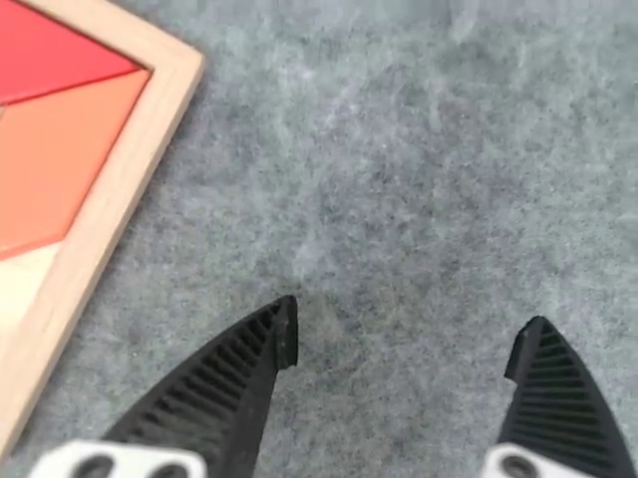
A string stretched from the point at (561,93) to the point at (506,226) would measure 49 millimeters.
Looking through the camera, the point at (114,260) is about 125 millimeters away.
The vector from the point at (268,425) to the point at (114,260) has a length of 64 millimeters.
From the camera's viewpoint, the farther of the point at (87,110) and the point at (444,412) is the point at (444,412).
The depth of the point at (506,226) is 148 millimeters.
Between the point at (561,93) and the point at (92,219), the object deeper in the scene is the point at (561,93).
